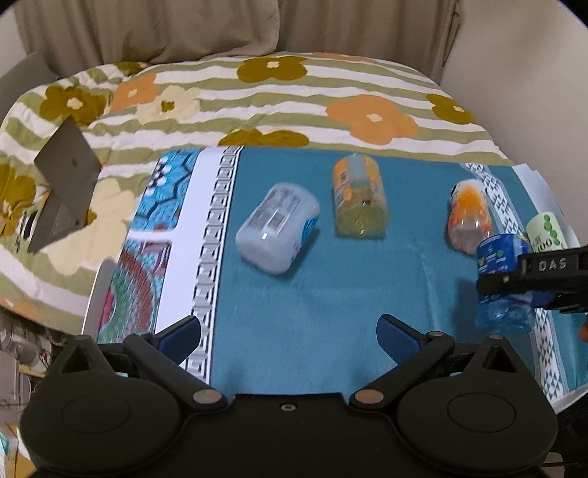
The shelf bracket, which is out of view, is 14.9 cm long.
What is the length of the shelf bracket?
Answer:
The shelf bracket is 14.9 cm long.
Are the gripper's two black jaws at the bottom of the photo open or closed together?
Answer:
The two jaws are open, with a wide gap between them.
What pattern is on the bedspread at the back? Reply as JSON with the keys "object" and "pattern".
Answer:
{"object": "bedspread", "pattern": "wavy stripes with large flowers"}
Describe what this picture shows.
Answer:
A black gripper with blue pads reaches over a blue surface with several bottle- or can-like items on it, while another dark gripper is by a blue item on the right and a flowered, striped bedspread lies behind.
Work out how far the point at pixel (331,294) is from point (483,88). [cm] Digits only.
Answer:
116.1
